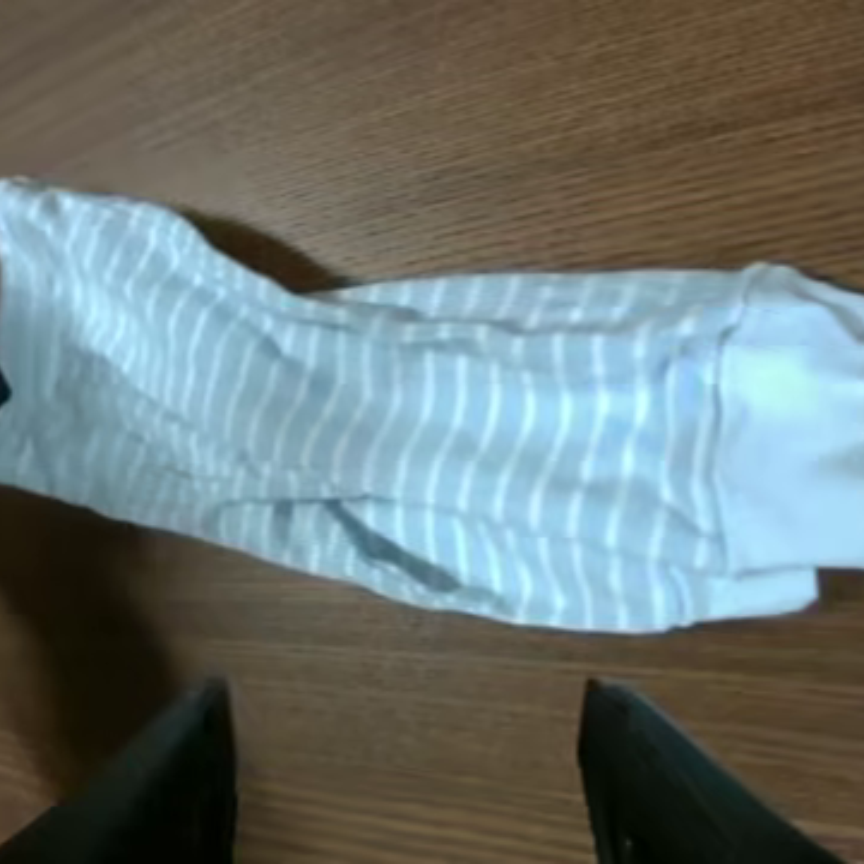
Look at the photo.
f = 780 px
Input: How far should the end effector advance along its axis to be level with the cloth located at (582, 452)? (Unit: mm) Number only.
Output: 111
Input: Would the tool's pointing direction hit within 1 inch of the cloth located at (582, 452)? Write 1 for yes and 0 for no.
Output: 0
